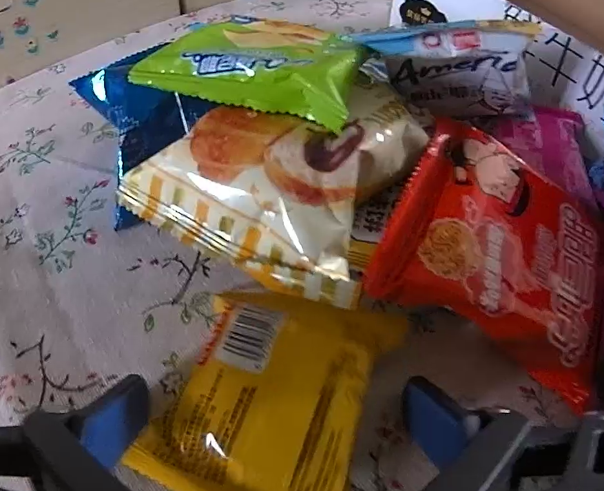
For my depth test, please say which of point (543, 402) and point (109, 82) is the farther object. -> point (109, 82)
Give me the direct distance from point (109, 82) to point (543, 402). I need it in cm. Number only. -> 21.1
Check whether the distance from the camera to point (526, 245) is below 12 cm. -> nope
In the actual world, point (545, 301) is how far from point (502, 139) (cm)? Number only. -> 8.8
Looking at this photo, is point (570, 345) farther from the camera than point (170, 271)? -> nope
